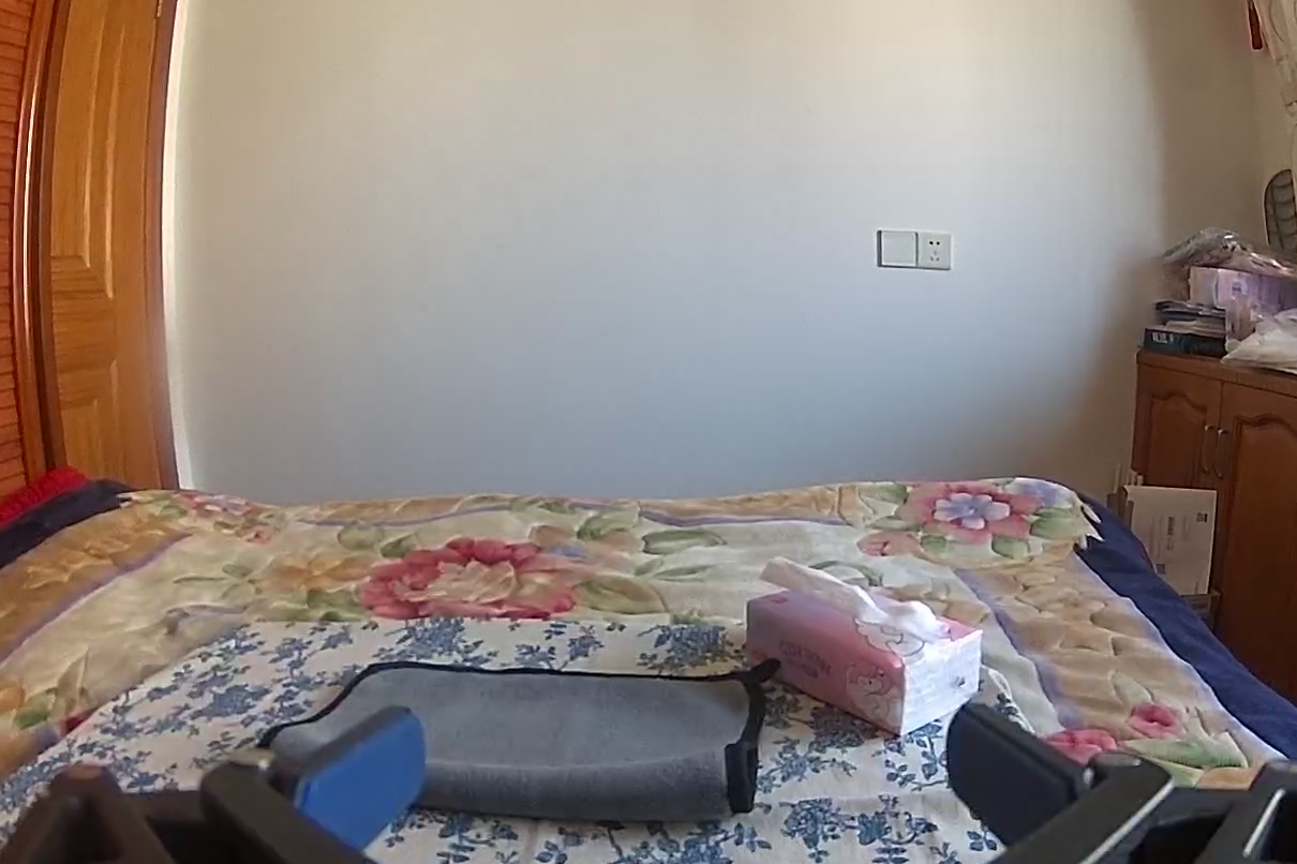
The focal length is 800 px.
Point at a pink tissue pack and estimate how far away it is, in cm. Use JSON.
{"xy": [902, 681], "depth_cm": 49.0}
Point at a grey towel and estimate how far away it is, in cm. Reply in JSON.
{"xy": [521, 743], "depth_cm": 48.3}
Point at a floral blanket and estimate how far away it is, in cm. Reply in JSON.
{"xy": [151, 583], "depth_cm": 78.7}
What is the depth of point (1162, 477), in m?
1.64
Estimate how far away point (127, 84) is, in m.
1.47
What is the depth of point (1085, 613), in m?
0.73
